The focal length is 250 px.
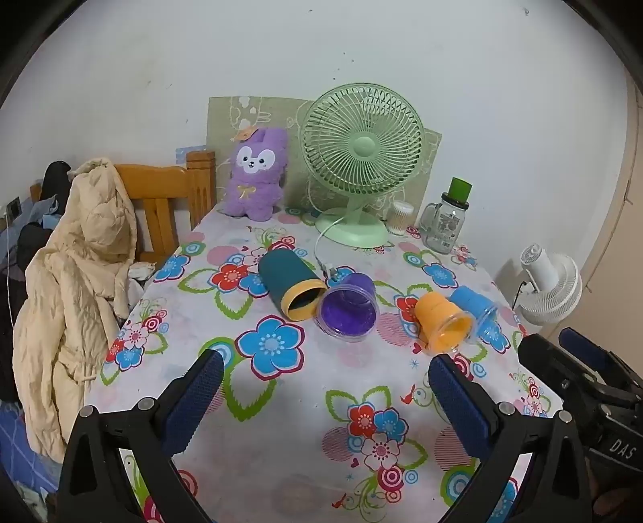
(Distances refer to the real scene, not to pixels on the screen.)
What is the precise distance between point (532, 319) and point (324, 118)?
2.889 ft

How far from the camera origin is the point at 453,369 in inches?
3.59

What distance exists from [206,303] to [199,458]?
21.4 centimetres

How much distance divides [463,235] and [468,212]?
8.4 cm

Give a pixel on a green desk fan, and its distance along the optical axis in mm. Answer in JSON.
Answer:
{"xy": [360, 161], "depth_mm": 373}

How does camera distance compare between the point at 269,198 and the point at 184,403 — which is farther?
the point at 269,198

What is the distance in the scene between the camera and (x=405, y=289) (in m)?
0.43

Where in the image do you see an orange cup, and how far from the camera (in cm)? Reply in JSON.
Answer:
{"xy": [442, 322], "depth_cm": 28.8}

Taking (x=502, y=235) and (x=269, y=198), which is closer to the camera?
(x=269, y=198)

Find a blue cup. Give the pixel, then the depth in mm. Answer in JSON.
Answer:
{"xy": [474, 308], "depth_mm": 309}

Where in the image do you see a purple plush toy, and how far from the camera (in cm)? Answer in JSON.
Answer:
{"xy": [257, 173], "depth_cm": 48.8}

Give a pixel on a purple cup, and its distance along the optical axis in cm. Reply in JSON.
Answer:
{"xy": [349, 308], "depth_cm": 36.2}

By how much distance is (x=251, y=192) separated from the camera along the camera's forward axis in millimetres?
504

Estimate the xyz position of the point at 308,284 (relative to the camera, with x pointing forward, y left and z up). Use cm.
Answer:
(30.7, 2.0, -0.5)

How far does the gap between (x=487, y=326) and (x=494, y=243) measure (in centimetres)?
50.4

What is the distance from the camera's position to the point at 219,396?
22.6 cm

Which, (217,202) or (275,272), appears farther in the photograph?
(217,202)

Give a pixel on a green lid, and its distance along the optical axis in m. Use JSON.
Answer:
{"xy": [459, 190], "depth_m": 0.482}

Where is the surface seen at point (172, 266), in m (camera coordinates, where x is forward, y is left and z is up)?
(0.373, 0.264, 0.025)

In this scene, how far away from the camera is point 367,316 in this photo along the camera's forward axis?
33.4 cm

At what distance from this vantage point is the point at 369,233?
532mm

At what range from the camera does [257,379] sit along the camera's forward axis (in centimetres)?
25.3

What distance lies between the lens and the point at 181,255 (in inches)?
15.80
